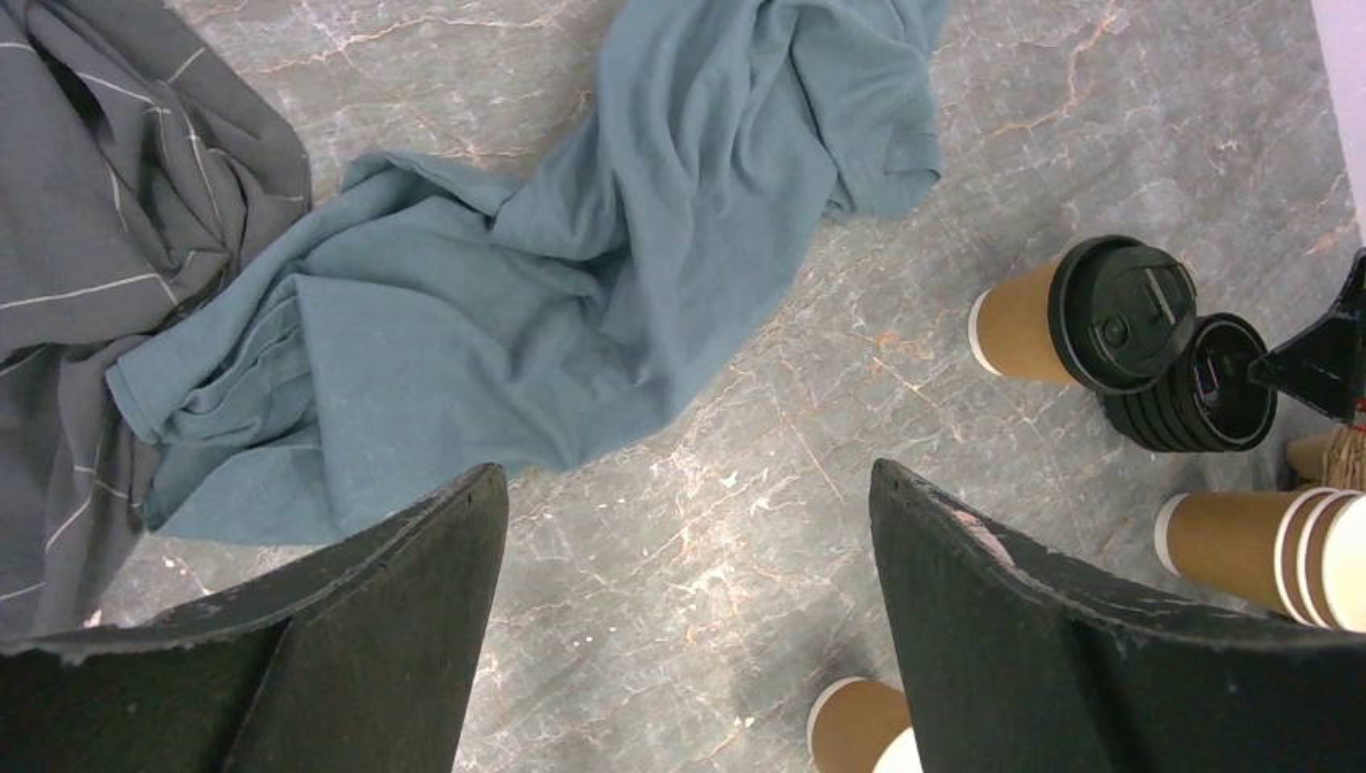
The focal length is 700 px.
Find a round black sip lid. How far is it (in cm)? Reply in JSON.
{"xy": [1121, 293], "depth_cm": 36.9}
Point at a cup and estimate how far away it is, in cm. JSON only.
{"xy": [1083, 322], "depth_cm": 36.5}
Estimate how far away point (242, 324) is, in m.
0.302
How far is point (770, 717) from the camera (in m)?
0.413
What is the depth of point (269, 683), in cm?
6.5
